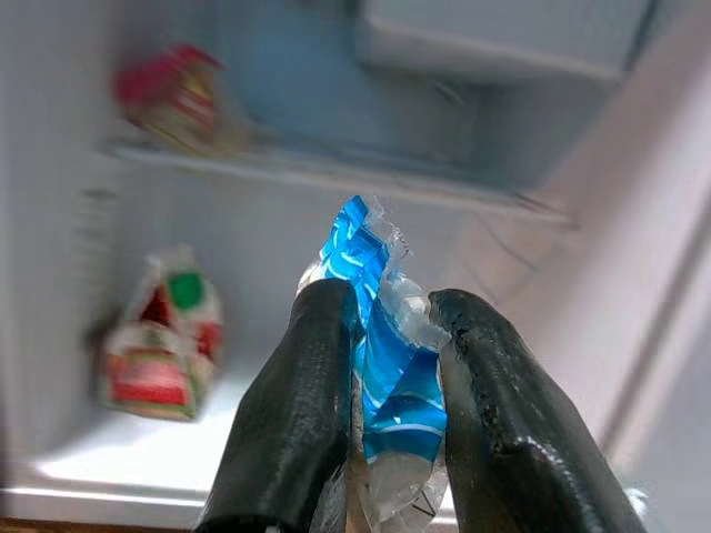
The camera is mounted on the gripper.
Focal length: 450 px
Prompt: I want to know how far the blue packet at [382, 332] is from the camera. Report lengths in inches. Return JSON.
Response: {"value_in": 3.2}

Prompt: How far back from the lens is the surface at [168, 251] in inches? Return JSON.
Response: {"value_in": 13.1}

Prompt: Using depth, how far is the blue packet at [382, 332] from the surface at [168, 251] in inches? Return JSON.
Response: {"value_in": 11.5}

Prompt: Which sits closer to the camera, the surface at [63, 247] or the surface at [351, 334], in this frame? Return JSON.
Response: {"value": "surface at [351, 334]"}

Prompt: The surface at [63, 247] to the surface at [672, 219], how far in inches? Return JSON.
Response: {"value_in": 13.8}

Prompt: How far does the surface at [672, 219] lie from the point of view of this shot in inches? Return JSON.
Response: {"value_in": 9.6}

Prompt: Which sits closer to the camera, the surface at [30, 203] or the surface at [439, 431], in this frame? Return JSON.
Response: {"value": "surface at [439, 431]"}

